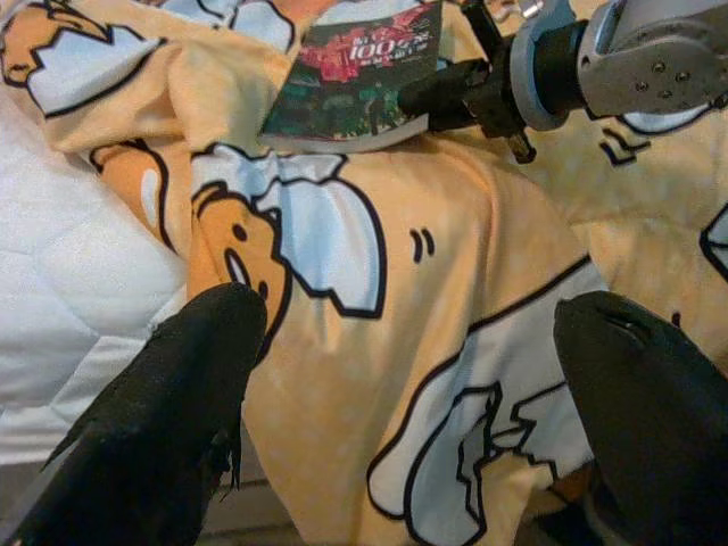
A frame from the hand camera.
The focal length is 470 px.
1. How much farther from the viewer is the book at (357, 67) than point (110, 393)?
Approximately 35.9 centimetres.
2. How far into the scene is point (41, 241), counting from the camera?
Approximately 37.1 centimetres.
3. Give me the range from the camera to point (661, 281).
Approximately 33.4 centimetres.
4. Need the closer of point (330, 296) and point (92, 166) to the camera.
Point (330, 296).
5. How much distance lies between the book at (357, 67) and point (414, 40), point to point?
Approximately 6.0 centimetres.
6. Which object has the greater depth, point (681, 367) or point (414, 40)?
Point (414, 40).
